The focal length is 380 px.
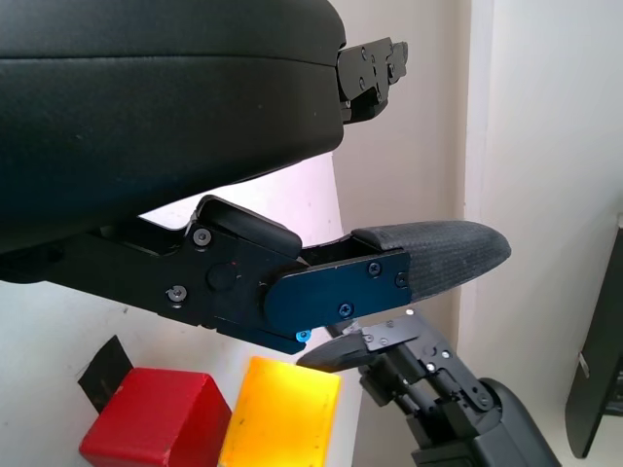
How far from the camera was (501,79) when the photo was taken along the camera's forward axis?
0.48m

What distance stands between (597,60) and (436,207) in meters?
0.26

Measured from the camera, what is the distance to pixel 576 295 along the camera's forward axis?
0.59 meters

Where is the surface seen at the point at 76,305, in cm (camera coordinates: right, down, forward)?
(-9.2, 2.9, 14.9)

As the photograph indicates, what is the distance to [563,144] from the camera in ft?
1.64

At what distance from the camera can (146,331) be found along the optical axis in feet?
0.61

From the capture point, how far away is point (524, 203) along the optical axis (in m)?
0.55

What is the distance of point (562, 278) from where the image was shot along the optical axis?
587mm

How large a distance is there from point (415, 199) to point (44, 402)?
52.8cm

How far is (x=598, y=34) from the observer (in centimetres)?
44.0

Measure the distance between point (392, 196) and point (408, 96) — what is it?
0.15 meters

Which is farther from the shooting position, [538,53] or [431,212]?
[431,212]

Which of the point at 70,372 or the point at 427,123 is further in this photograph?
the point at 427,123

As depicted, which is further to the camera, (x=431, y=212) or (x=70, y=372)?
(x=431, y=212)

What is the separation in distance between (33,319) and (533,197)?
58.7cm

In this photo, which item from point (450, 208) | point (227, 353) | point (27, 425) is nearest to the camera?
point (27, 425)

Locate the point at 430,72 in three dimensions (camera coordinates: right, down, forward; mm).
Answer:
(157, -209, 498)

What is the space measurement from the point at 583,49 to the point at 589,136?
108 mm

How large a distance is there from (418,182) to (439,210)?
0.185ft

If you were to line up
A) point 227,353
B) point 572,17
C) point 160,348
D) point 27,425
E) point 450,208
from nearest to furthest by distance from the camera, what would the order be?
point 27,425, point 160,348, point 227,353, point 572,17, point 450,208

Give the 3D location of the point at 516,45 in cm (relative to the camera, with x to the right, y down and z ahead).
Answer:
(25.1, -22.8, 46.2)

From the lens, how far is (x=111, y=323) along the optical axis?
16.5 centimetres

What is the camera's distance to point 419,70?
50.1 centimetres
